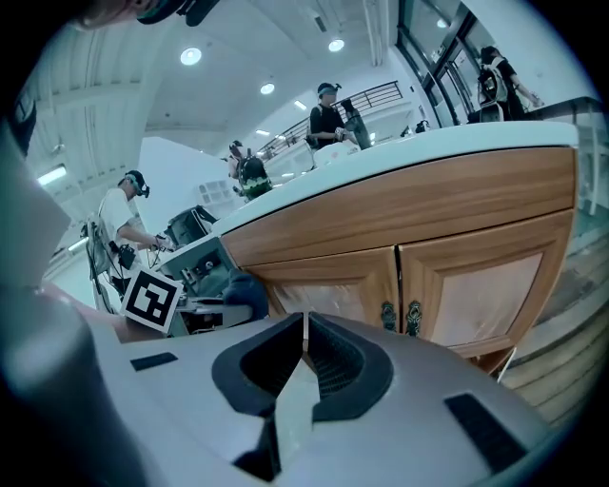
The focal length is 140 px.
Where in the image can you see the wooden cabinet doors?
[476, 286]

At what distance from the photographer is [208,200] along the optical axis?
128.78 inches

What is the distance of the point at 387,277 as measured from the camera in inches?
5.98

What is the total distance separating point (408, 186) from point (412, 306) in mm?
147

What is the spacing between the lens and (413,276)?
13.7 cm

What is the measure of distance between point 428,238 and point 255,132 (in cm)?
668.1

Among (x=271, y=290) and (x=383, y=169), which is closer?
(x=383, y=169)

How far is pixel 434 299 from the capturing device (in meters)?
0.14

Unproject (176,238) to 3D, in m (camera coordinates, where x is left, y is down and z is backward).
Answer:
(2.131, -0.072, -1.892)

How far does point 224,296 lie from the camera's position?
0.720ft

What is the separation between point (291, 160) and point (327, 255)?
6.00m

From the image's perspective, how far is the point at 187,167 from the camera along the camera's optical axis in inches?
114.67

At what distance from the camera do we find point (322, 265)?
0.19 metres

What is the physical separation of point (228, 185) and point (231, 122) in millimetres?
2809

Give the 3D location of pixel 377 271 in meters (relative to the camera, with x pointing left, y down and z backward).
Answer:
(-0.083, 0.034, -0.155)

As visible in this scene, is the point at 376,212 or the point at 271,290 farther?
the point at 271,290

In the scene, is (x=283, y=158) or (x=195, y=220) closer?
(x=195, y=220)

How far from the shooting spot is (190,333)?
14.5 centimetres
